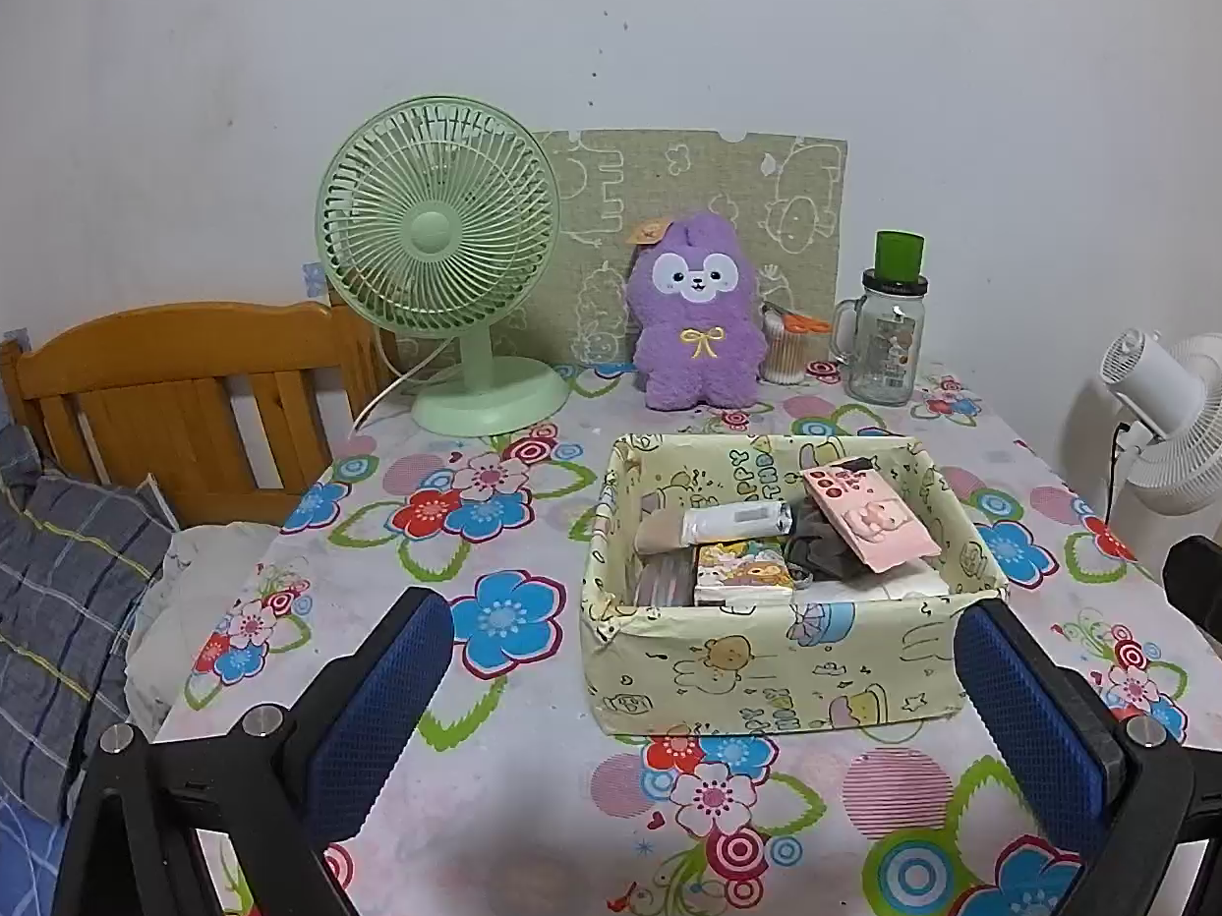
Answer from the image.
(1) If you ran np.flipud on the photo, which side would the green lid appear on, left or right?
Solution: right
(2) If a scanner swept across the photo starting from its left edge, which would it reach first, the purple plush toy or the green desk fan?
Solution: the green desk fan
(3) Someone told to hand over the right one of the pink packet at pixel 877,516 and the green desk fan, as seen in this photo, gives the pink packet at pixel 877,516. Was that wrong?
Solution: no
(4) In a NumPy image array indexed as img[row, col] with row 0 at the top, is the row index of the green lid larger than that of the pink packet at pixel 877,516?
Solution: no
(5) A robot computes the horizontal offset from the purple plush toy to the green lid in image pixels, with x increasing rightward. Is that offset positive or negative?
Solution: positive
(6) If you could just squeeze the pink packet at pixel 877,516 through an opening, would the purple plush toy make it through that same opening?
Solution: no
